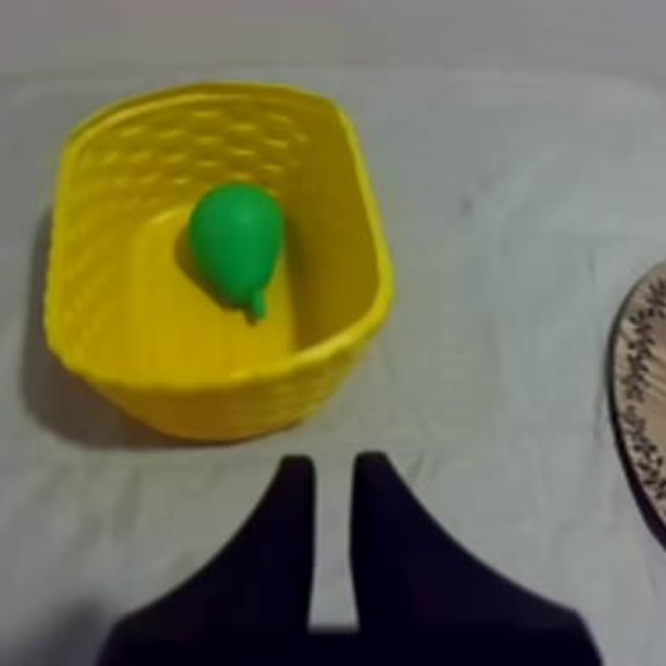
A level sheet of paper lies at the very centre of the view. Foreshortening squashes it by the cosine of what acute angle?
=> 31°
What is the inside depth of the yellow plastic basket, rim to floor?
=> 113 mm
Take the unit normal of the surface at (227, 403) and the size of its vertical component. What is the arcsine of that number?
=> 7°
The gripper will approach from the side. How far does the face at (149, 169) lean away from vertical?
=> 6°
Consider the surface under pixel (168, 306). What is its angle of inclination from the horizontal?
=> 0°
